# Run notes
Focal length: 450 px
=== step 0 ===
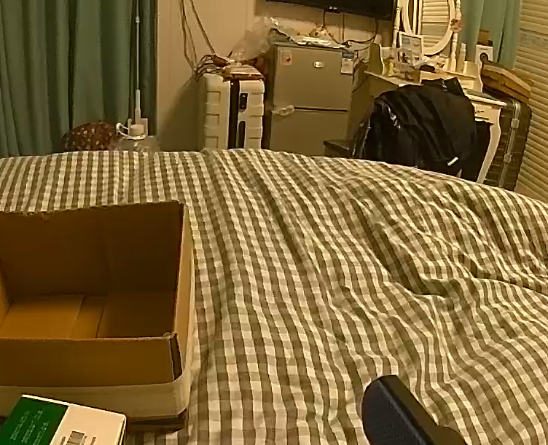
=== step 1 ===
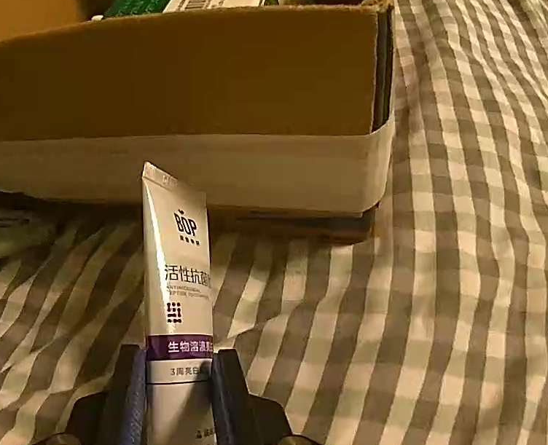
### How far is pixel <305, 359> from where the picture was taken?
I'd say 15.8 cm.

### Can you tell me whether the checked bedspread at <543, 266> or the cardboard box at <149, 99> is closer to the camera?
The cardboard box is nearer the lens.

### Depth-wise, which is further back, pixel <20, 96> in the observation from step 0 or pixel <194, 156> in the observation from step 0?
Pixel <20, 96> in the observation from step 0 is the farther one.

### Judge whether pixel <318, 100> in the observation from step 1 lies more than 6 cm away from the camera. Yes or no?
yes

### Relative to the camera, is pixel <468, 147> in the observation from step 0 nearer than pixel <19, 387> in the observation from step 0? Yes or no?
no

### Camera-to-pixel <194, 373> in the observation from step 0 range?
Close to 38.3 cm.

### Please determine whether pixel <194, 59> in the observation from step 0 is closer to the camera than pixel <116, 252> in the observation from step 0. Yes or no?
no

